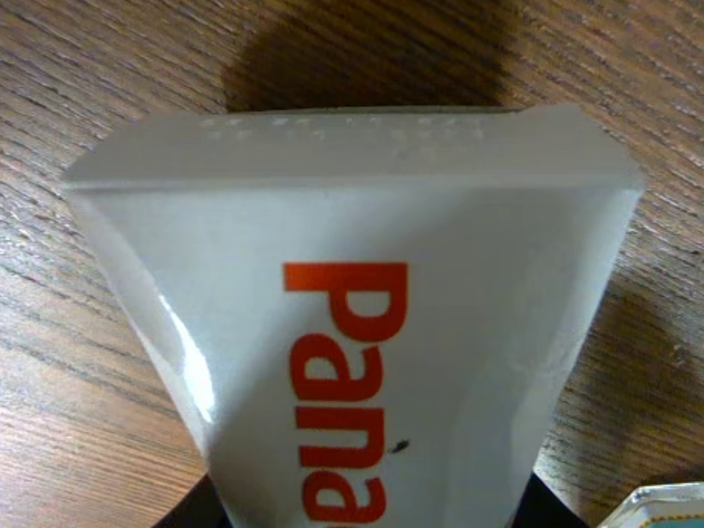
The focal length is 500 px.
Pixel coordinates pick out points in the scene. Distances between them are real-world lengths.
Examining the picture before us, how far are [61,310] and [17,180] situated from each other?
2.5 centimetres

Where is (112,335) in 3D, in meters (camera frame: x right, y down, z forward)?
(-0.044, 0.013, 0.095)

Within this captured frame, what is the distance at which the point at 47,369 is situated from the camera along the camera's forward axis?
0.101m

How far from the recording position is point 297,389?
5.0 centimetres

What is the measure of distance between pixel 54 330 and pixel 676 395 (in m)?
0.118

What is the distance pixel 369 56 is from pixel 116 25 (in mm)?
33

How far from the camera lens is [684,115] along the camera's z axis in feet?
0.220

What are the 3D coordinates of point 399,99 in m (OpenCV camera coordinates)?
(0.007, -0.023, 0.069)

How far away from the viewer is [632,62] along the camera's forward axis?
0.211 ft

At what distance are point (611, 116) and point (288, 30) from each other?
0.046 m

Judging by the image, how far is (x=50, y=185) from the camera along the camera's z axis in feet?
0.262

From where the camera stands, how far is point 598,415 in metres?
0.096

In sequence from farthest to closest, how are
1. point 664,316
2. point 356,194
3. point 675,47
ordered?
point 664,316 > point 675,47 > point 356,194

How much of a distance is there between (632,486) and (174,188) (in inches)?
4.45

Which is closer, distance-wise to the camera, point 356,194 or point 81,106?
point 356,194

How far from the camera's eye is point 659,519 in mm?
98

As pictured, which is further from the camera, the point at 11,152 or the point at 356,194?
the point at 11,152

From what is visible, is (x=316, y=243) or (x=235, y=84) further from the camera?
(x=235, y=84)

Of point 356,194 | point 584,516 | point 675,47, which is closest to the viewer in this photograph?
point 356,194

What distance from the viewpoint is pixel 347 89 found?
68 millimetres

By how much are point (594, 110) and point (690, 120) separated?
0.014 metres

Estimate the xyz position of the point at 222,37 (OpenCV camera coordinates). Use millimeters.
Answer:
(-17, -30, 66)

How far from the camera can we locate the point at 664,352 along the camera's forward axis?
0.087 metres
